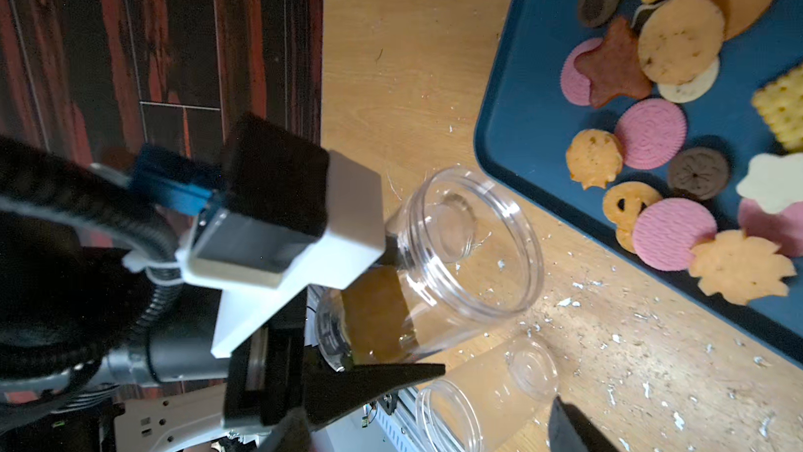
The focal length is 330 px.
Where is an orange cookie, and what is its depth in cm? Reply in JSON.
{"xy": [681, 34], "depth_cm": 19.5}
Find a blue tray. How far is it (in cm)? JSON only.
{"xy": [519, 137], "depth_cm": 30.3}
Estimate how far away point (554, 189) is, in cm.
28.3
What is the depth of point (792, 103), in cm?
16.9
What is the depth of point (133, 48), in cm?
50.9
